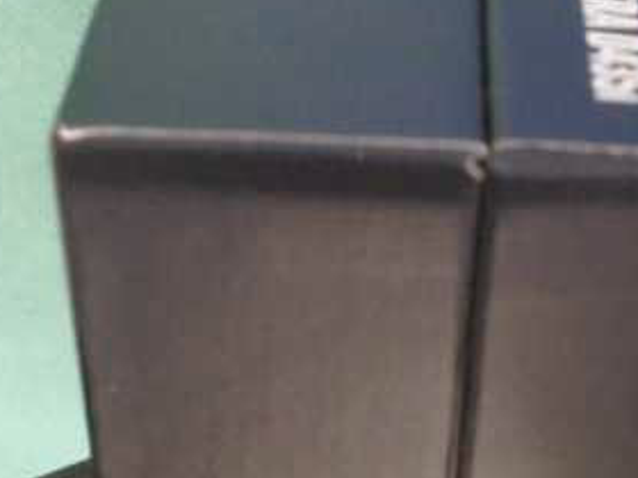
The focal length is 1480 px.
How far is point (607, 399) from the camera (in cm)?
11.1
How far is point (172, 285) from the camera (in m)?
0.104
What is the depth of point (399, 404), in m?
0.111
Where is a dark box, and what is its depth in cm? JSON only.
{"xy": [361, 319], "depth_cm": 10.6}
